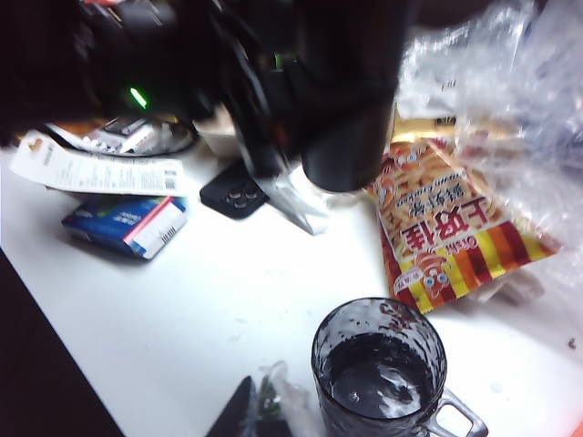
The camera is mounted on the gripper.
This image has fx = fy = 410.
- measured depth of point (278, 378): 338 millimeters
- point (408, 230) ↔ point (545, 174) distance: 118 millimeters
- point (409, 324) camera distance: 270 millimeters
